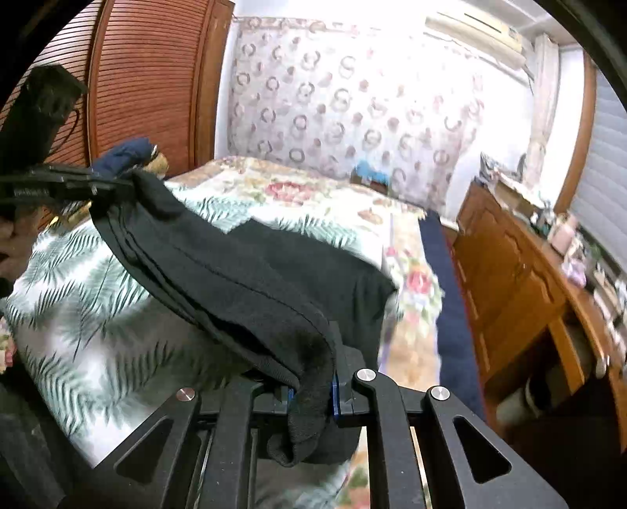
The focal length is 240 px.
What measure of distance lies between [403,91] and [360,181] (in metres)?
0.861

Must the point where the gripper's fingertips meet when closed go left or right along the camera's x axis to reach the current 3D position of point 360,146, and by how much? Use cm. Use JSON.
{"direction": "right", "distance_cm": 42.5}

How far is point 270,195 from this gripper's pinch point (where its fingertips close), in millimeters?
1042

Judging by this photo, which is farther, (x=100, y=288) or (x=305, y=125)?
(x=305, y=125)

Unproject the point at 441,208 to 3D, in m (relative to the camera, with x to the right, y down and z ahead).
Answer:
(1.148, -0.554, 1.877)

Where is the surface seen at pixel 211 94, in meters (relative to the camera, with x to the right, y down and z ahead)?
(-0.681, -1.251, 1.317)

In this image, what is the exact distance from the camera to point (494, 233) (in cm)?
110.6

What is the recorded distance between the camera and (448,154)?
1608 millimetres

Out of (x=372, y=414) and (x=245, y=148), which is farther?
(x=245, y=148)

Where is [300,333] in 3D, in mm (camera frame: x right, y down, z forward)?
(-3, 21, 84)

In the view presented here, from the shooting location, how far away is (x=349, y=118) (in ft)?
5.550

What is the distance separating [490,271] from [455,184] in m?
1.004

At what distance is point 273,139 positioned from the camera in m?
1.933

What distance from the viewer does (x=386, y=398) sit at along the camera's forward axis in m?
0.065

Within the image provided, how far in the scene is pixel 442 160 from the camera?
165.3 centimetres

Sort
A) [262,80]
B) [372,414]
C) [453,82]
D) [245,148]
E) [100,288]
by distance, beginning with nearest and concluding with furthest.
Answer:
[372,414]
[100,288]
[453,82]
[262,80]
[245,148]

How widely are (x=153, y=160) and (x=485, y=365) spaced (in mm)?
1584

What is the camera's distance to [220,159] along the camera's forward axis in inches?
57.07

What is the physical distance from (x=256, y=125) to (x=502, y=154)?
2161 millimetres

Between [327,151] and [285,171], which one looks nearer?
[285,171]

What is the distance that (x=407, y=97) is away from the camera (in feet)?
4.780

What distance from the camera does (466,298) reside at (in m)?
1.275

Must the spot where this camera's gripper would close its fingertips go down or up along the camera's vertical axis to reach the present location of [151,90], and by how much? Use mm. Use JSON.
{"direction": "up", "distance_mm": 955}

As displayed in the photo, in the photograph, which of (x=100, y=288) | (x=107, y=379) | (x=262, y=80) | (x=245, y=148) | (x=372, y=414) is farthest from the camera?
(x=245, y=148)

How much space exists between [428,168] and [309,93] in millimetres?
1150

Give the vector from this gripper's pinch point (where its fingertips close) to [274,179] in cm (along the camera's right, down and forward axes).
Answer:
(-18.1, -53.7, 113.3)

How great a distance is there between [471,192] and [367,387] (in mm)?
1912
